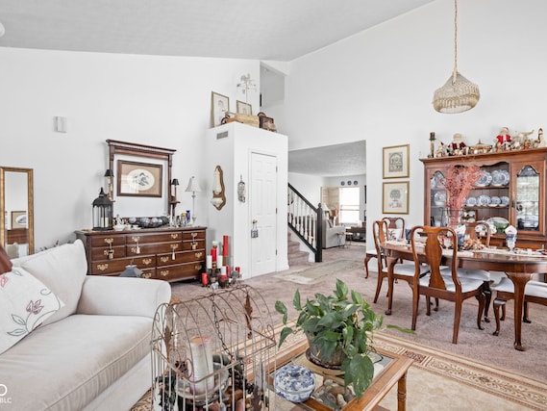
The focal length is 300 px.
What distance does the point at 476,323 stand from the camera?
2.94 metres

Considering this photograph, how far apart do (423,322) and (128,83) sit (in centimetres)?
467

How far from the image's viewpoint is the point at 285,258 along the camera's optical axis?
18.2 feet

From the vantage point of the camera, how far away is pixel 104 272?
11.6ft

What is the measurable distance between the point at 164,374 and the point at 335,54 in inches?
239

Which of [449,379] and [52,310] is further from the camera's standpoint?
[449,379]

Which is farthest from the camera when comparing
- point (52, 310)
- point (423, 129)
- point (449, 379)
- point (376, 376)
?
point (423, 129)

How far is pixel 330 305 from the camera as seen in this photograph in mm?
1305

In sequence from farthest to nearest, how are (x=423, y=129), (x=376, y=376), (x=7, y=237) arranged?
1. (x=423, y=129)
2. (x=7, y=237)
3. (x=376, y=376)

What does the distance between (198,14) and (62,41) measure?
61.5 inches

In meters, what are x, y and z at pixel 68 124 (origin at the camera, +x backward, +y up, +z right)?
(-3.70, 0.99, -2.51)

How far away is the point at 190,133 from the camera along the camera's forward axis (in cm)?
488

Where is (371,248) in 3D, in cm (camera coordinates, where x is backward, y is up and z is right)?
(-541, -78, 177)

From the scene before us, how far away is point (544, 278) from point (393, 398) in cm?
298

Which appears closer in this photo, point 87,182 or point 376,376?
point 376,376

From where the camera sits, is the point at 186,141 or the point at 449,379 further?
the point at 186,141

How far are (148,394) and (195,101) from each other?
424 cm

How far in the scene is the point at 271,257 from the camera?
524 centimetres

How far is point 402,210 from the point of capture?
499cm

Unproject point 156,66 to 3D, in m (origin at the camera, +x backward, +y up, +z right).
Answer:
(-4.47, 2.05, -1.73)

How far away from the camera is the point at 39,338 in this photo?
1.50 m

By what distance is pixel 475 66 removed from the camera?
4285 millimetres

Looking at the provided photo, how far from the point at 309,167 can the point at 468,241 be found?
6.31m
